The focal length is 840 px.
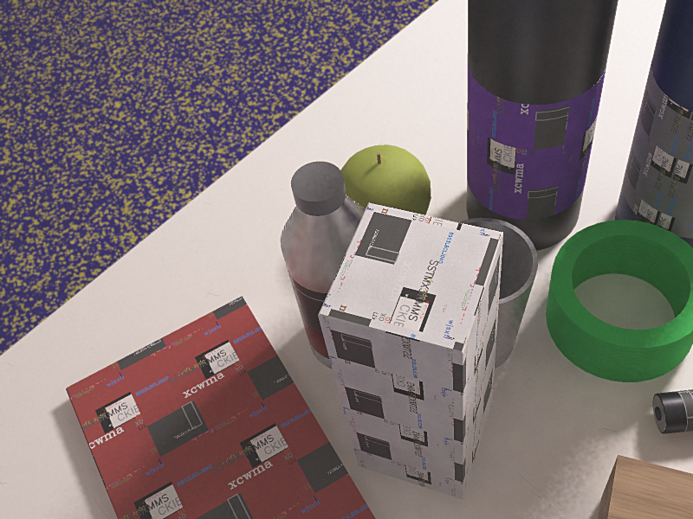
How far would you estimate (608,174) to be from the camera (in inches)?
26.56

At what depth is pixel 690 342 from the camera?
55.4cm

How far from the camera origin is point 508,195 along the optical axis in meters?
0.592

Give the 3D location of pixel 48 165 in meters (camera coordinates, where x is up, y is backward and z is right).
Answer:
(0.224, -2.002, -0.712)

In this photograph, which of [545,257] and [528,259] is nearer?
[528,259]

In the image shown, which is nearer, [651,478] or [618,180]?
[651,478]

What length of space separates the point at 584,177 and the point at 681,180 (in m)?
0.076

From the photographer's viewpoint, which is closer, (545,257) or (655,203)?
(655,203)

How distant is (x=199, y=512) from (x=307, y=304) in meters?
0.150

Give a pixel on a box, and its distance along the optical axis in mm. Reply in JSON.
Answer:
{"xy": [416, 343], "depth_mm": 388}

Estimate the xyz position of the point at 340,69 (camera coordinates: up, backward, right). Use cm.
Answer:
(47.1, -208.1, -1.4)

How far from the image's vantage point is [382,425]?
1.584 feet

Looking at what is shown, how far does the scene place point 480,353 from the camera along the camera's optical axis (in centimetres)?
44.2

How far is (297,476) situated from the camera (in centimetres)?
54.3

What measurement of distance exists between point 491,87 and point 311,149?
0.783ft

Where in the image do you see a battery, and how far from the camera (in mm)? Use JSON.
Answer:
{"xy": [674, 411], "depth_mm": 528}

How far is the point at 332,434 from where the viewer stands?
1.876 feet

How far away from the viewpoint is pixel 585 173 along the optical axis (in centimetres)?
59.9

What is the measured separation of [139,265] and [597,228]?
354mm
